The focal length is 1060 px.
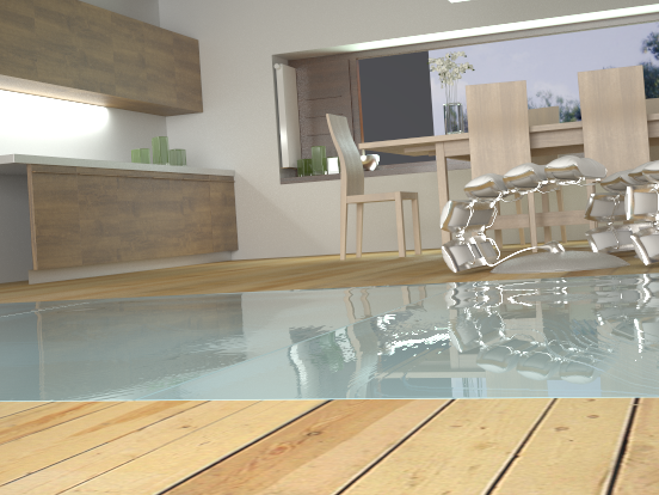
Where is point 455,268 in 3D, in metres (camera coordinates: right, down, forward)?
(0.49, 0.08, 4.19)

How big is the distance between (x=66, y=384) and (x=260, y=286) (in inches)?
108

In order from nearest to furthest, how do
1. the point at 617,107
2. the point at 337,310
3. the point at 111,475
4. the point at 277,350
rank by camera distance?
the point at 111,475
the point at 277,350
the point at 337,310
the point at 617,107

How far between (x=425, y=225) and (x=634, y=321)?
6812mm

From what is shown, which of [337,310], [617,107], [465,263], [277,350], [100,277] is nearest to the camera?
[277,350]

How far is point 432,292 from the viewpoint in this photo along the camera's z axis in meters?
3.31

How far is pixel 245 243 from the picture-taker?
9.42 m

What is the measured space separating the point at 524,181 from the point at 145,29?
5.22 meters

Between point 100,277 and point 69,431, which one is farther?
point 100,277

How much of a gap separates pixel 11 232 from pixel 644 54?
519 cm

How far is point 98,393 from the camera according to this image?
1.54 m

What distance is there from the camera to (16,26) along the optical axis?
686 centimetres

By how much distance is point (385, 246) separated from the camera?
900 cm

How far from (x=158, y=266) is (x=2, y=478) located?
7.21 meters

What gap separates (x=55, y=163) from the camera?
22.1ft

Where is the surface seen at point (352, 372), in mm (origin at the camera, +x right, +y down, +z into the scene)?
(35, 187, 1602)

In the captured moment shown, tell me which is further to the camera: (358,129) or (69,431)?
(358,129)

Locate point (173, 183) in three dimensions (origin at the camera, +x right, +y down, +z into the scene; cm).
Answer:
(-123, -51, 832)

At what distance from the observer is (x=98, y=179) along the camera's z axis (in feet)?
23.8

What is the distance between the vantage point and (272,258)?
8964 mm

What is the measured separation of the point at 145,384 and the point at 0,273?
233 inches

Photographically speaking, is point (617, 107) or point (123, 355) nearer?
point (123, 355)

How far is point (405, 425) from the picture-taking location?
1.16 m
